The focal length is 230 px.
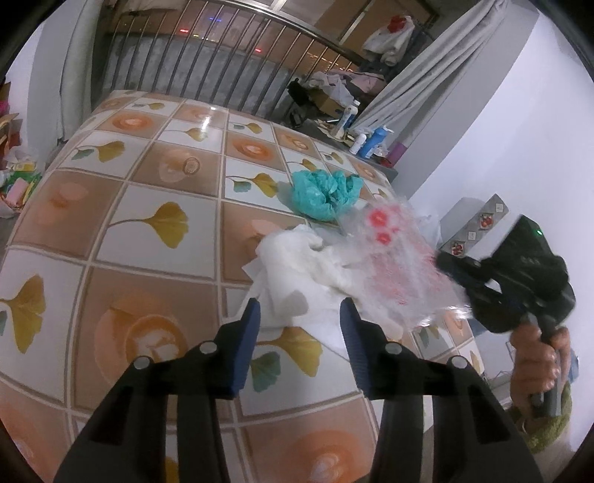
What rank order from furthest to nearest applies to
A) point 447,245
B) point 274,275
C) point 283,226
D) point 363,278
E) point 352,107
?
1. point 447,245
2. point 352,107
3. point 283,226
4. point 363,278
5. point 274,275

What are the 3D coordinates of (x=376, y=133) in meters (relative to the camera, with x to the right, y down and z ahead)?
(0.361, -0.530, 0.893)

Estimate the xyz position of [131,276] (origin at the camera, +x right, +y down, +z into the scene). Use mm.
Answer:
(-110, 17, 123)

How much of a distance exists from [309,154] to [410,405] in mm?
439

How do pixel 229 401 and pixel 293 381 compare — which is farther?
pixel 293 381

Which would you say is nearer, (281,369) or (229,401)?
(229,401)

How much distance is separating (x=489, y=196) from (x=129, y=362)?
6.547 feet

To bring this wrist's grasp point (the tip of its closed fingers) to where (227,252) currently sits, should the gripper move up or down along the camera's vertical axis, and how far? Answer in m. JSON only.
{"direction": "up", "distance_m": 0.034}

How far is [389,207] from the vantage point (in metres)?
0.193

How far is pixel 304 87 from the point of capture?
4.657 ft

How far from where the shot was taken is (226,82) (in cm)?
158.1

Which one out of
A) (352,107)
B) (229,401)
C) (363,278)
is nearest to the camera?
(229,401)

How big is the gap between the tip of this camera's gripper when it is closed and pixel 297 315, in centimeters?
3.0

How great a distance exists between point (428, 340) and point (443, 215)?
1.677m

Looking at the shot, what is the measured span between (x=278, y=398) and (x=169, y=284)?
0.336 ft

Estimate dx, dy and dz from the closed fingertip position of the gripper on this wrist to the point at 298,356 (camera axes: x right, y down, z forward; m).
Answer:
(0.002, 0.039, 0.017)

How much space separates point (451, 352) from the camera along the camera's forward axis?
9.27 inches

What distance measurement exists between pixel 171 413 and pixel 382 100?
1559 mm

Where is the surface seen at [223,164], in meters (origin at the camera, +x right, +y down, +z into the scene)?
(-0.090, -0.106, 0.258)

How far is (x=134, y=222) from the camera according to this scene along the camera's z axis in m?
0.147

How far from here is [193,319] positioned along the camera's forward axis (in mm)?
130

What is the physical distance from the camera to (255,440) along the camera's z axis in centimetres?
9.6

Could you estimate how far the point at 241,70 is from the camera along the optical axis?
1.523 m

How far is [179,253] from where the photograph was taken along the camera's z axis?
0.154 metres

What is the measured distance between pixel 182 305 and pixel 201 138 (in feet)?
0.827

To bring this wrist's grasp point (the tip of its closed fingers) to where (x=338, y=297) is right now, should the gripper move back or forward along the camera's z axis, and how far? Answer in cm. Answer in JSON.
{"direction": "forward", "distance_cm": 4.2}

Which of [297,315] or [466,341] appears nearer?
[297,315]
